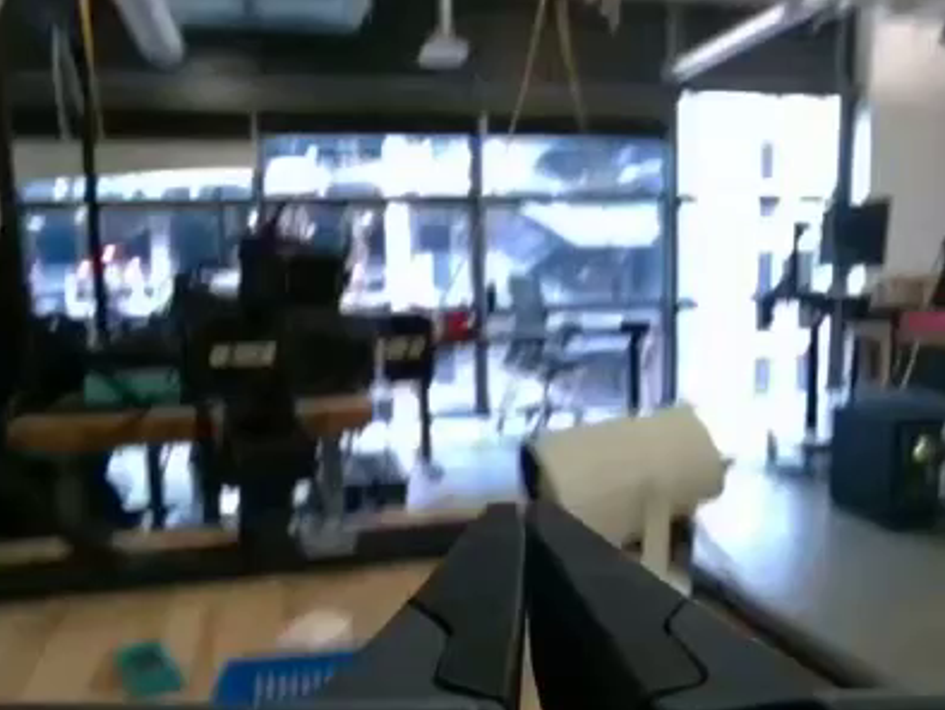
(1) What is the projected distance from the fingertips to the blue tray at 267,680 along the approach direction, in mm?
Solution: 287
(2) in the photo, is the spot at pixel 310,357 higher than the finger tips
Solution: yes
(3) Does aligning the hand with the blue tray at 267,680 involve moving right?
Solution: no
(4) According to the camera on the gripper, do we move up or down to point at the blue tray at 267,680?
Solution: down
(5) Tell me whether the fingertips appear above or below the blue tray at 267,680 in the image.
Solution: above
